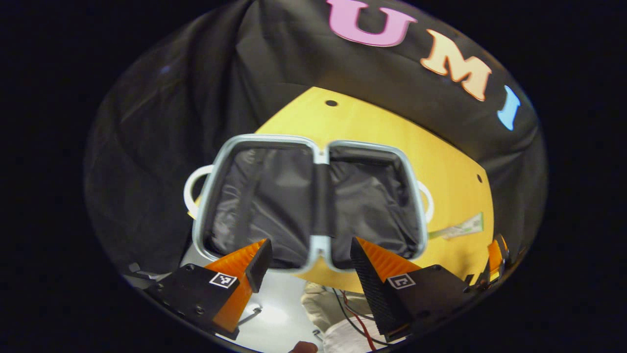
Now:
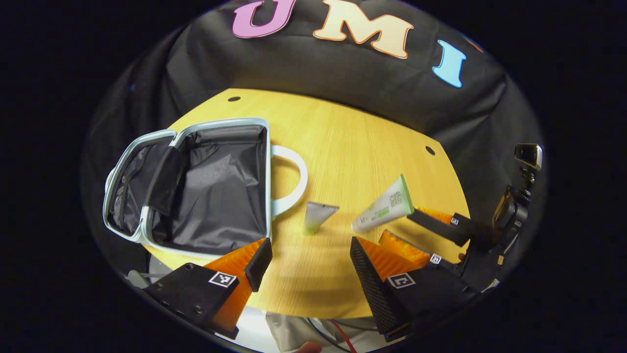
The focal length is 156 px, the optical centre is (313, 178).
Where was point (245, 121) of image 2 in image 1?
[384, 148]
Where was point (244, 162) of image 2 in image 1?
[385, 185]
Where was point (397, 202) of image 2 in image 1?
[477, 225]
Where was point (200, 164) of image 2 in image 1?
[344, 183]
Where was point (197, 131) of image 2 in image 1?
[337, 147]
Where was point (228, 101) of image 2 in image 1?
[325, 104]
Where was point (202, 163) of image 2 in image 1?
[346, 182]
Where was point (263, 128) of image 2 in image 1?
[398, 157]
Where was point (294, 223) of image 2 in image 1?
hidden
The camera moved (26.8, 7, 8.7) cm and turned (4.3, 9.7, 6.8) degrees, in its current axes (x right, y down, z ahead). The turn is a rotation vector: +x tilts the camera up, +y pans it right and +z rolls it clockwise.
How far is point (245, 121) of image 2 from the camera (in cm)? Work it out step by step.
Match in image 1: (384, 148)
Lens distortion: too large to triangulate
Depth ≈ 31.4 cm
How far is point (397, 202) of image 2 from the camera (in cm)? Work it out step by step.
Match in image 1: (477, 225)
Lens distortion: too large to triangulate
Depth ≈ 17.6 cm
